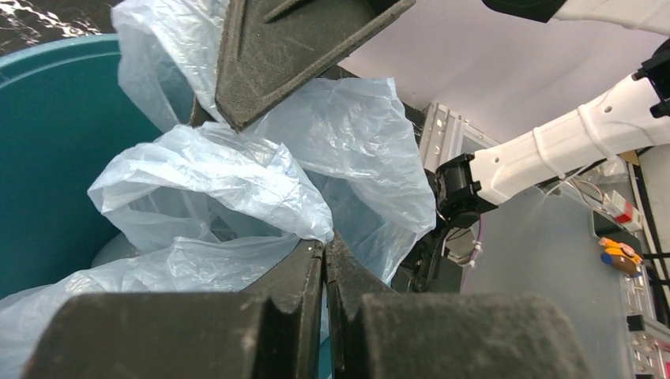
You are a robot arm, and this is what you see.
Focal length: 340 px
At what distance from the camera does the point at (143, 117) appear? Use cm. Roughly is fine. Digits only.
26
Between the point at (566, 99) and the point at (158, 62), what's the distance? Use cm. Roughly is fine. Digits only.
74
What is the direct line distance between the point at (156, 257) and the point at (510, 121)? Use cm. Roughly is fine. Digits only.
74
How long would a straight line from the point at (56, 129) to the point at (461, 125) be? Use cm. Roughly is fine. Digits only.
70
